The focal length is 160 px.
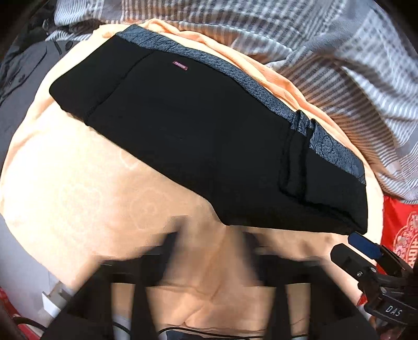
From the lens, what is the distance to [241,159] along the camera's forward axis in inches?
8.23

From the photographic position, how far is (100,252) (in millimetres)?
148

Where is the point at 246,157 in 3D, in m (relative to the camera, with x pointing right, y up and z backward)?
(0.051, 0.027, -0.212)

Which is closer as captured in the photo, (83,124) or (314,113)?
(83,124)

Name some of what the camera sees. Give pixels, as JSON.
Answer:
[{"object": "peach sheet", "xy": [78, 183]}]

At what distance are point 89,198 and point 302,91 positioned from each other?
0.43 meters

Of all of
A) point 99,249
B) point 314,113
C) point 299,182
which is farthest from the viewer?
point 314,113

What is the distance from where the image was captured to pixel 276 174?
0.22 m

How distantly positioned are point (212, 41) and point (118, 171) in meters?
0.30

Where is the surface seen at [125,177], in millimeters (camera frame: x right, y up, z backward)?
(-101, 0, -175)

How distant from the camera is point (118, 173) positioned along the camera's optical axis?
0.17 m

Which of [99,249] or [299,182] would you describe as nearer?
[99,249]

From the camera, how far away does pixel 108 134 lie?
0.18 meters

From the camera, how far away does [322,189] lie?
0.653 ft

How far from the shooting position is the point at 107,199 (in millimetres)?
165

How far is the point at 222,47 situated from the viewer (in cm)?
24.2

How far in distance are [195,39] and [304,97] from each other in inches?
10.52

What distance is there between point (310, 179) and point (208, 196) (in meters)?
0.15
